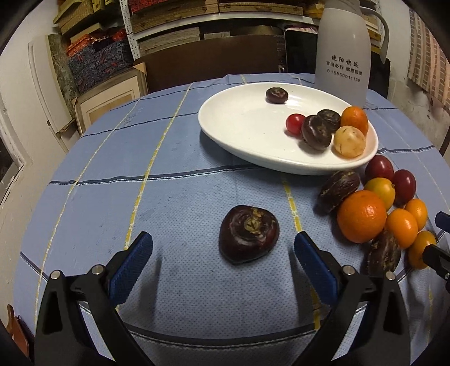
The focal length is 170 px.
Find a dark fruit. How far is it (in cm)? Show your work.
Position in the image: (249, 233)
Opposite edges: (243, 262), (254, 206)
Apparent size = sqrt((254 - 243)^2 + (262 - 206)^2) = 57 px
Real size: about 4.1 cm
Distance from the camera = focal length * real size / apparent size = 170 * 4.1 / 57 = 12.2 cm
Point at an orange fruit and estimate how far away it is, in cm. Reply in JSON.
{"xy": [361, 214], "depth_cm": 9.4}
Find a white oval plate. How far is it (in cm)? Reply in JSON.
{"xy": [238, 117], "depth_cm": 25.5}
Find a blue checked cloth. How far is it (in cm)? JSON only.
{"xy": [193, 308], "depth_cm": 10.2}
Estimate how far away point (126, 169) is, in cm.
21.8
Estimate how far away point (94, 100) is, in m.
0.854
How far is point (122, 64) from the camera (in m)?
0.831
